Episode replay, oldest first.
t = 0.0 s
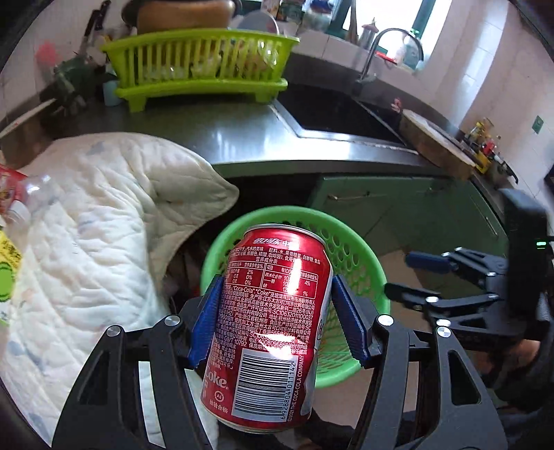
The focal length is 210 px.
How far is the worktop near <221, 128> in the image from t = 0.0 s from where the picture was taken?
~0.347 metres

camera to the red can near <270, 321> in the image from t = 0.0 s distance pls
~0.086 metres

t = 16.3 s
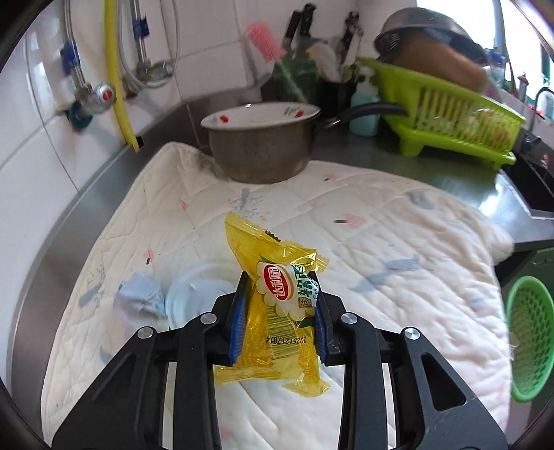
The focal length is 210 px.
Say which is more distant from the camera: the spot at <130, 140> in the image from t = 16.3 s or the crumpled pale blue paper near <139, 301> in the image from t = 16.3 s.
the spot at <130, 140> in the image from t = 16.3 s

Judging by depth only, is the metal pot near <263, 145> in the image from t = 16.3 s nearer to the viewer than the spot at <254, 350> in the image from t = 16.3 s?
no

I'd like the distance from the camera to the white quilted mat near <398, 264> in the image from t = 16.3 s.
~0.203 metres

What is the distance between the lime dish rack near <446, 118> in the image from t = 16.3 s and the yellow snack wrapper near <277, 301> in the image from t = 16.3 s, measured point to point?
~0.441 metres

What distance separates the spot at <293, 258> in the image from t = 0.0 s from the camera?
~0.103 metres

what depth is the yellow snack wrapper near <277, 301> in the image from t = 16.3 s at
~0.096 metres

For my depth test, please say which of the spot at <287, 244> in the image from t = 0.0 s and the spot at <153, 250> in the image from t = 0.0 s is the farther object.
the spot at <153, 250> in the image from t = 0.0 s

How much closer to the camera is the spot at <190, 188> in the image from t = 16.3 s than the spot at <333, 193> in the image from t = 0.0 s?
0.112 metres

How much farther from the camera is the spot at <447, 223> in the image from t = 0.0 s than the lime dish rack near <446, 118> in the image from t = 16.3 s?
0.631 metres

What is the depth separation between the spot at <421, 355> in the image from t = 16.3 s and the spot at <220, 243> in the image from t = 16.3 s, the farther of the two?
~0.201 metres

